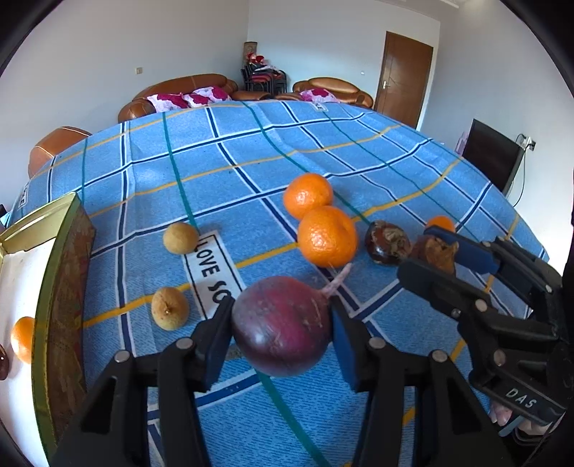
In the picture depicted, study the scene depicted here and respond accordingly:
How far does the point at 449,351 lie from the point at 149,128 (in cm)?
47.0

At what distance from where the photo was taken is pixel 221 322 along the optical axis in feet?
0.30

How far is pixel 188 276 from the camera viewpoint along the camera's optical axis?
6.09 inches

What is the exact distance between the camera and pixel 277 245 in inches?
7.22

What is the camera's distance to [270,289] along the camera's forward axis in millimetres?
99

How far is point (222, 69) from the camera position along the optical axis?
8.821 feet

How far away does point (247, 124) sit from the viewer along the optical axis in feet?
1.08

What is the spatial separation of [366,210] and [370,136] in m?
0.25

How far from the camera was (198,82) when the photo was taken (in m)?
2.25

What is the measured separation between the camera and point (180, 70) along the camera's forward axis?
2059mm

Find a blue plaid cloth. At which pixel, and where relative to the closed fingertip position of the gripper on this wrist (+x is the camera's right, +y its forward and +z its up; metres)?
(251,151), offset (-0.044, 0.178, 0.177)

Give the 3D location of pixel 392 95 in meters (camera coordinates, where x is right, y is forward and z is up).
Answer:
(2.033, 2.896, 2.728)

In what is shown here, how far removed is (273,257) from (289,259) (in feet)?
0.04

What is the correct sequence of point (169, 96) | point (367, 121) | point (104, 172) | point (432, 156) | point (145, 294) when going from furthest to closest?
point (169, 96) → point (367, 121) → point (432, 156) → point (104, 172) → point (145, 294)

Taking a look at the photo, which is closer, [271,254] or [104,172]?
[271,254]

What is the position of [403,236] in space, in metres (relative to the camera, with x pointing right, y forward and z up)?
(0.105, 0.167, 0.008)

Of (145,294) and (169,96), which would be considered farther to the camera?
(169,96)

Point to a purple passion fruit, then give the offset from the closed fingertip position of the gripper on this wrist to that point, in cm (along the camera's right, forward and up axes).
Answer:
(282, 325), offset (0.1, -4.4, 0.2)

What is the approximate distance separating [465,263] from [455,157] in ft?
1.13
